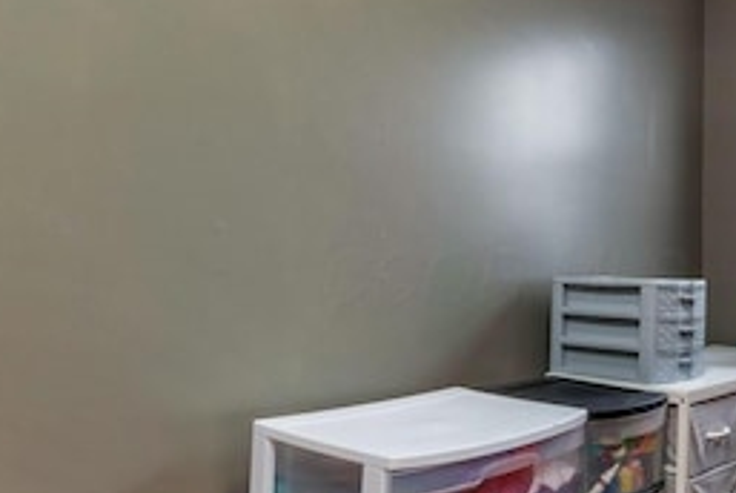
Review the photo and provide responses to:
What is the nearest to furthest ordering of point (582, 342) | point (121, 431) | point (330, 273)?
point (121, 431) → point (330, 273) → point (582, 342)

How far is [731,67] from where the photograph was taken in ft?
9.80

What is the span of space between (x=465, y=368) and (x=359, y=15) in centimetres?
92

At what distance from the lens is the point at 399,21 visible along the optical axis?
1.92m

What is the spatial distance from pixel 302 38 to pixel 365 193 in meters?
0.36

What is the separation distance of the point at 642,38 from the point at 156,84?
6.19 ft

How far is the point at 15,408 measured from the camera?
1.36 meters

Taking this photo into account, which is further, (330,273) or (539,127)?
(539,127)

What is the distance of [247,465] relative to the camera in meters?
1.63

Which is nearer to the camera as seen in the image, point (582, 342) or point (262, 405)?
point (262, 405)

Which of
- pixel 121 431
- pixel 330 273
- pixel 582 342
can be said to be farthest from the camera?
pixel 582 342

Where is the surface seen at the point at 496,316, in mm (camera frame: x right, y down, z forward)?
(369, 196, 2150)

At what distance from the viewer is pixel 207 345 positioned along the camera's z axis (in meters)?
1.58

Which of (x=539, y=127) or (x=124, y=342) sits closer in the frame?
(x=124, y=342)

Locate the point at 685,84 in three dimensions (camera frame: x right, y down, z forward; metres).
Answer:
(1.26, -0.64, 2.96)

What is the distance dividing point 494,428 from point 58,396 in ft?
2.51

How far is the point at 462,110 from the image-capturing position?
2.07 metres

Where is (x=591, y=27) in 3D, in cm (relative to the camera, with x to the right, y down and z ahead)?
(74, -71, 250)

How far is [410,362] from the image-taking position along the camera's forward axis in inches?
76.4

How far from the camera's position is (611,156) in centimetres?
258

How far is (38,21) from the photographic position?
1402 mm

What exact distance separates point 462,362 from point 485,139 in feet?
1.99

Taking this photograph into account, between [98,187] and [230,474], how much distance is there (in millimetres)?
594
